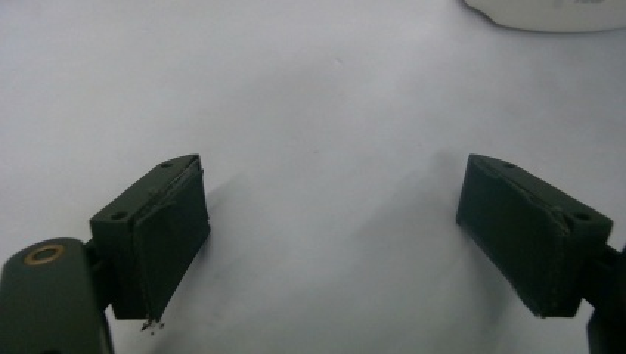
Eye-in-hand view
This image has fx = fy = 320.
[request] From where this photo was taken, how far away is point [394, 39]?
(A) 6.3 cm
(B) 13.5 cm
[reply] B
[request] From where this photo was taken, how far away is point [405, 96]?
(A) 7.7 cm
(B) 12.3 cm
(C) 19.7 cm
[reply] B
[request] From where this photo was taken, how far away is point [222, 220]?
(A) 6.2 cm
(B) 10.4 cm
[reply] B
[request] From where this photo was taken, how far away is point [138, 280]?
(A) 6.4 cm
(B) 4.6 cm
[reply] A
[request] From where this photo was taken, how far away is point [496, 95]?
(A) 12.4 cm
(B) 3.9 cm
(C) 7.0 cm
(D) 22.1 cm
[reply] A
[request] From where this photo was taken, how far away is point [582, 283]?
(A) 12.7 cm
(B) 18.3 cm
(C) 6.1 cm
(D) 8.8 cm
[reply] C
